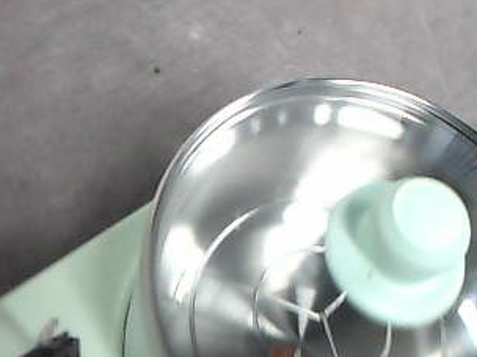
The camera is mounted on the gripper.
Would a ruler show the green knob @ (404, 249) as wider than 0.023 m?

yep

